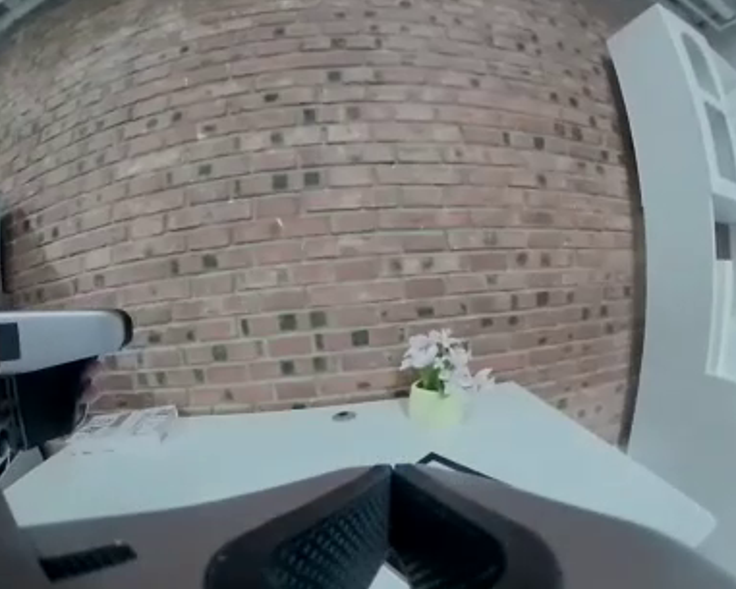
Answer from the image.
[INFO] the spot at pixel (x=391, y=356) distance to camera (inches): 29.4
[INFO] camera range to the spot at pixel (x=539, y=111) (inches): 29.3
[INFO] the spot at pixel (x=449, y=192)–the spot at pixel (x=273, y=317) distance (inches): 21.9
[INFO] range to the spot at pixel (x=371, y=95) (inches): 28.1
